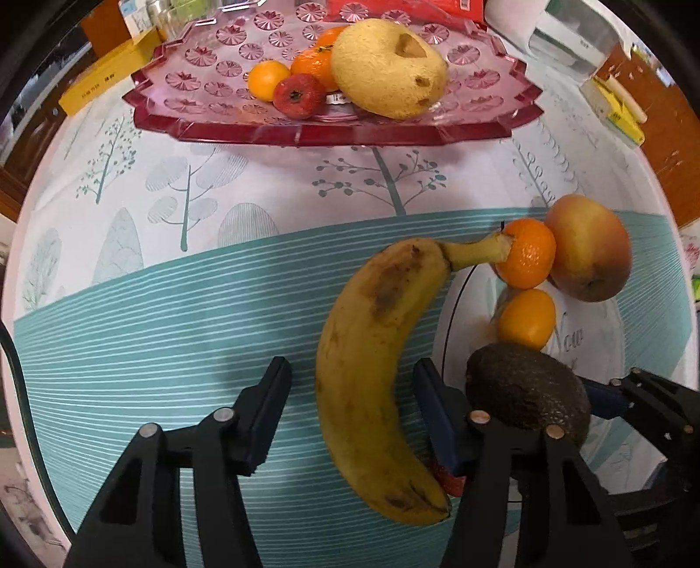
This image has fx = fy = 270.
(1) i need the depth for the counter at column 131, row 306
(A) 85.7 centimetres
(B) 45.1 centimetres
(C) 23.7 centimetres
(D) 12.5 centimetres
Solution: D
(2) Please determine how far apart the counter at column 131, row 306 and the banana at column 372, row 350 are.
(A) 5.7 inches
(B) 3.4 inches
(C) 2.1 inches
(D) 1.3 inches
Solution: A
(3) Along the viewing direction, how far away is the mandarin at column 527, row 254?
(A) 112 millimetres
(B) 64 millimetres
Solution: A
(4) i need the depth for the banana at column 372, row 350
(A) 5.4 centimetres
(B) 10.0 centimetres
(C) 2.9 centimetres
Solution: B
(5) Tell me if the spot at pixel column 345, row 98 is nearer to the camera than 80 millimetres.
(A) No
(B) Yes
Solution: A
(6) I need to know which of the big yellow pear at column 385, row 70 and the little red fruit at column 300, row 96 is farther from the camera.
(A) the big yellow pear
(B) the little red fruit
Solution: B
